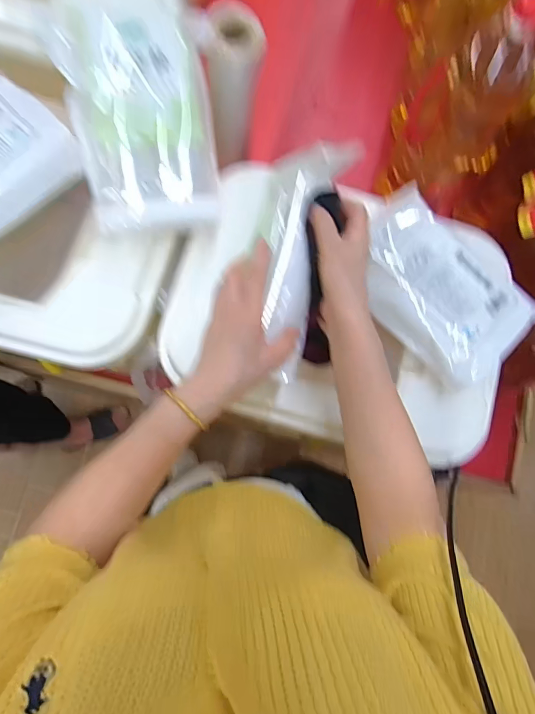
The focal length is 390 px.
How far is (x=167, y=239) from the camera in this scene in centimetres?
52.4

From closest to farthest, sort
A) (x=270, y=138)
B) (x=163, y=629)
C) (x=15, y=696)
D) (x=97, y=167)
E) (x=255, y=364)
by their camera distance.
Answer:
(x=15, y=696) < (x=163, y=629) < (x=255, y=364) < (x=97, y=167) < (x=270, y=138)

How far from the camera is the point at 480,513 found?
57.29 inches

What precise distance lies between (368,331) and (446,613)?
235 mm

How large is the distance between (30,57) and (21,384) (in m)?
1.05

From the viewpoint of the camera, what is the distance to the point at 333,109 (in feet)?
2.31

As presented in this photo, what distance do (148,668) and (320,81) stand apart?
2.712 feet

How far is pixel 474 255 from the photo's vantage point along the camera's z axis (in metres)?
0.49

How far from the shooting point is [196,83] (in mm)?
473

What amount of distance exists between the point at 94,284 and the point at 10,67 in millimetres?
375

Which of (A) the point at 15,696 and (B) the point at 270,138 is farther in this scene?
(B) the point at 270,138

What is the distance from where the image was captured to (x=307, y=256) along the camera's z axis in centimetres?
38.7

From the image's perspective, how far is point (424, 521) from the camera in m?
0.35

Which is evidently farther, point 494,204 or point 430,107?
point 494,204

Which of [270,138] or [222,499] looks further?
[270,138]

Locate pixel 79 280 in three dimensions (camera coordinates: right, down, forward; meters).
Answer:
(-0.237, -0.093, 0.500)

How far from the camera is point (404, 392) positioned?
0.52m

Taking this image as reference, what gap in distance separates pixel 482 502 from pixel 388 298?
1.35 meters

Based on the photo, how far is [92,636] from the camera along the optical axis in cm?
21.2

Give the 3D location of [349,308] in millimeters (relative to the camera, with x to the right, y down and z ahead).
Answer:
(77, -44, 371)

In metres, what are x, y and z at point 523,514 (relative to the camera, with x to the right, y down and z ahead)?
(1.042, 0.650, 1.535)

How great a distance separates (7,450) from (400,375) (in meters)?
1.44

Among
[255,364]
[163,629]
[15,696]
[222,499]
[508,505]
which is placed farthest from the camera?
[508,505]
